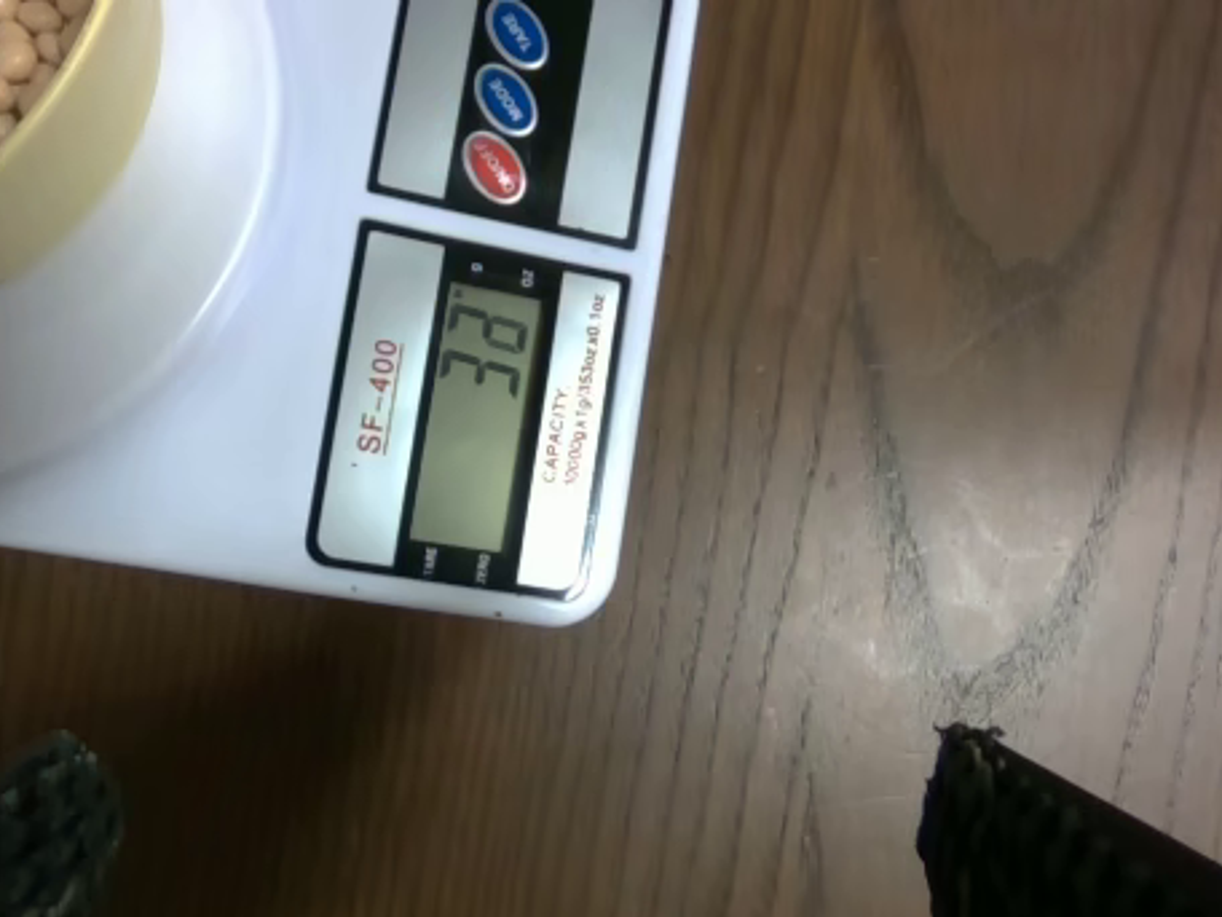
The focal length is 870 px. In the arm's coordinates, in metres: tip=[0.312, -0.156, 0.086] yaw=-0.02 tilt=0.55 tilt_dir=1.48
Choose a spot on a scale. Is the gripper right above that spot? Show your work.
Scale: at (266, 336)
Going straight down, the gripper lands at: (501, 677)
Error right in the picture ≈ -0.046 m
Error up in the picture ≈ 0.067 m
Picture right, in the arm's axes = (cos(yaw), sin(yaw)) = (cos(-0.02), sin(-0.02)) = (1.000, -0.020)
Picture up, in the arm's axes = (-sin(yaw), cos(yaw)) = (0.020, 1.000)
Move = error right × picture right + error up × picture up = -0.046 × (1.000, -0.020) + 0.067 × (0.020, 1.000) = (-0.045, 0.068) m
Goal = tip + move = (0.312, -0.156) + (-0.045, 0.068) = (0.267, -0.088) m
Length of the move = √((-0.045)² + 0.068²) = 0.082 m
Lined up (within 0.02 m)? 0.082 ≥ 0.02, so no
